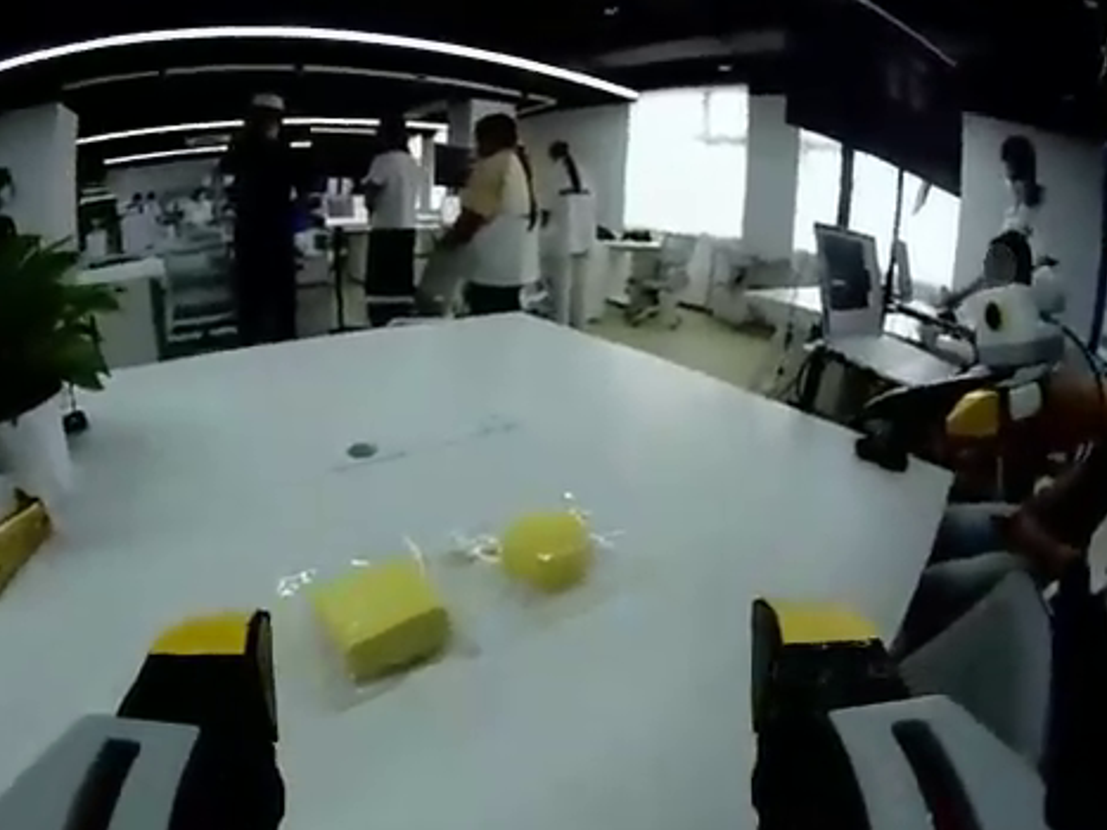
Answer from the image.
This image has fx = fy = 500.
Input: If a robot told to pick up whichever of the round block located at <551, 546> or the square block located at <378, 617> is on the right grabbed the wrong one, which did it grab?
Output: The square block.
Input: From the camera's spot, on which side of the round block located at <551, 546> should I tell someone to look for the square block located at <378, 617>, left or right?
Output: Left.
